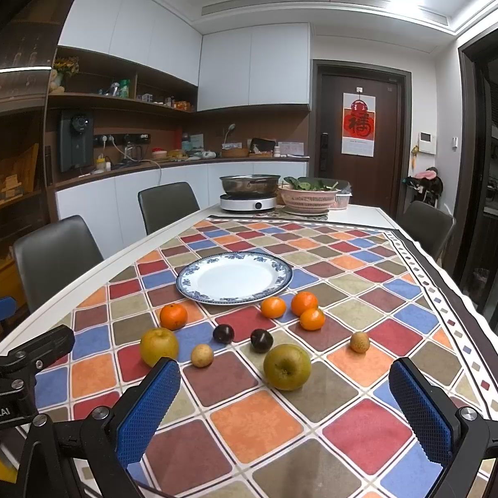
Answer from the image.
the yellow-green round fruit located at (286, 364) width across	1.8 inches.
the yellow-green round fruit located at (286, 364) depth from viewpoint	9.3 inches.
Distance (the blue-and-white plate located at (240, 277), the yellow-green round fruit located at (286, 364))	10.5 inches.
the large round orange located at (302, 301) range from camera	14.1 inches.
